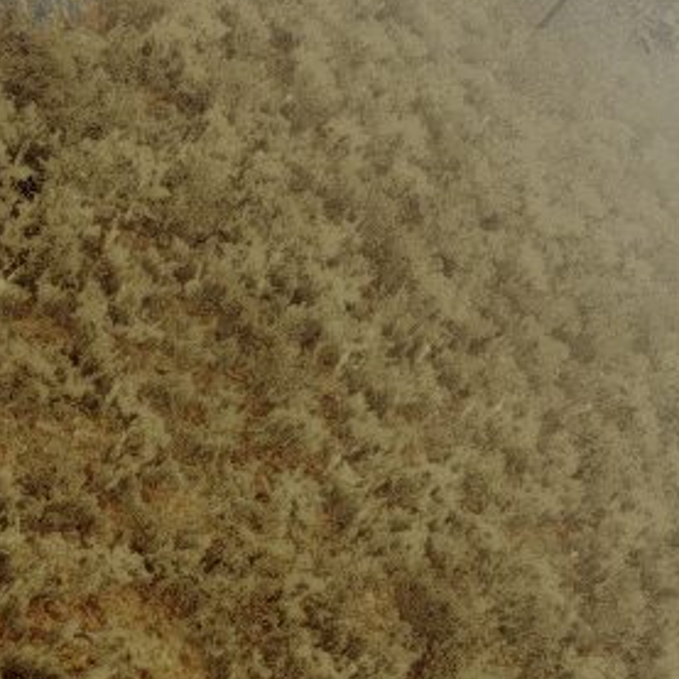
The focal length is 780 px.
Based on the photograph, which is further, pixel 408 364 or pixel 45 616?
pixel 408 364

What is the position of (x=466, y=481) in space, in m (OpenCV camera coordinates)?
(1.15, 1.28, 6.80)

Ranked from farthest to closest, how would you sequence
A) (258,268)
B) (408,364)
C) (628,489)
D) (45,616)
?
(628,489) > (408,364) > (258,268) > (45,616)

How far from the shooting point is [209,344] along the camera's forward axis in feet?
19.3

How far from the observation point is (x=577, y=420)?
7886 mm

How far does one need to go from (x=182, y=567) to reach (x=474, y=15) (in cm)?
1112

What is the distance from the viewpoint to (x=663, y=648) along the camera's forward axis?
6498 millimetres

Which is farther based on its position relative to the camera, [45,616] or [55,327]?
[55,327]

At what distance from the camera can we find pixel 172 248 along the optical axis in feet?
20.2

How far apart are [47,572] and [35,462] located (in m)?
0.62

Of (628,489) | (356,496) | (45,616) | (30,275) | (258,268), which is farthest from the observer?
(628,489)

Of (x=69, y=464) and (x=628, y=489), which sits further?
(x=628, y=489)

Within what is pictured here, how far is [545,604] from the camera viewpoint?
5912mm

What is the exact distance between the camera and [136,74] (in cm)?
695

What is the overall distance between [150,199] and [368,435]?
95.7 inches

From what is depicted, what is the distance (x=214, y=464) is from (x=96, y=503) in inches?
30.3

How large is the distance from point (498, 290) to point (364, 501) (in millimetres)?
4030

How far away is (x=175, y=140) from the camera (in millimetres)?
6132

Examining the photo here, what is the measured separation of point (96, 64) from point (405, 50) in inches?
190

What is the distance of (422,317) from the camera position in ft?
24.4

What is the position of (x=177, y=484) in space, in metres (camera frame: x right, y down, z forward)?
(-1.01, 0.95, 5.12)

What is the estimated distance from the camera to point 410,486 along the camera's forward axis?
6026 millimetres

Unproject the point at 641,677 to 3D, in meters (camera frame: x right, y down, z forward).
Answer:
(2.70, 3.03, 6.56)
